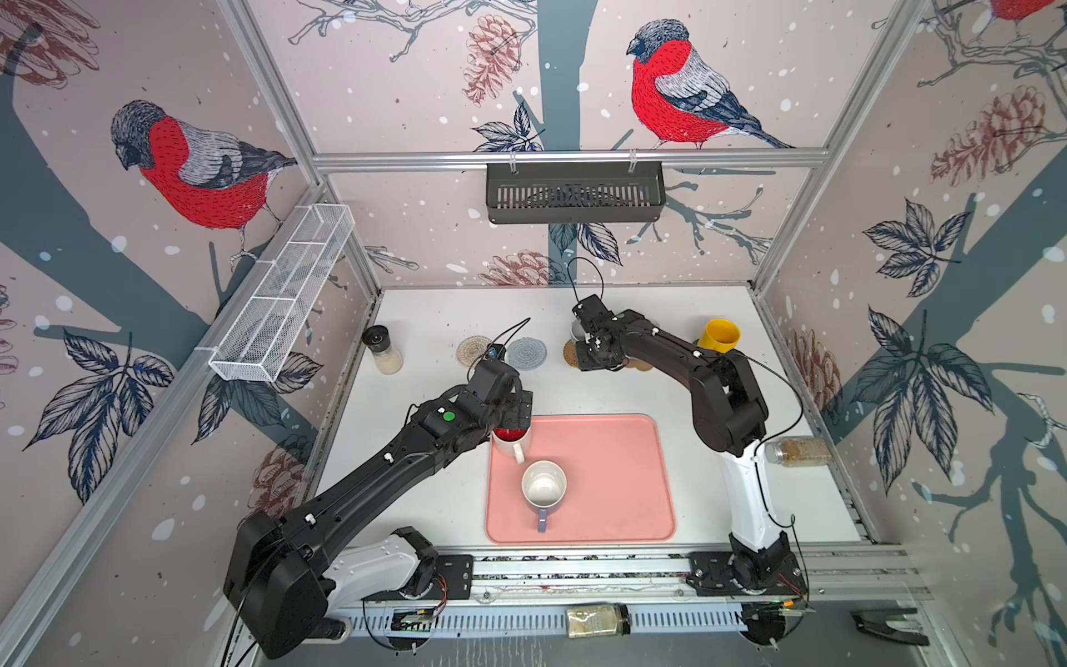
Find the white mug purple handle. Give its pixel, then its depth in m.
(543, 484), 0.846 m
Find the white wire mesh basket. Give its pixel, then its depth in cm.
(324, 228), 93.8 cm
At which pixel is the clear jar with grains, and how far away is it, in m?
(803, 451), 0.850 m
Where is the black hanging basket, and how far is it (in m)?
(572, 194), 1.073 m
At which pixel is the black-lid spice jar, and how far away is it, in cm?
(376, 338), 97.4 cm
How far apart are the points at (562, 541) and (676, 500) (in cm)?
24.7
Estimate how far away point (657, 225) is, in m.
1.127
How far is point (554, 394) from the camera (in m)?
0.986
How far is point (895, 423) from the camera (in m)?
0.777
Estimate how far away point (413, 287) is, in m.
1.262
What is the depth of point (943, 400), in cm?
67.8
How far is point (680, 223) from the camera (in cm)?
111.3
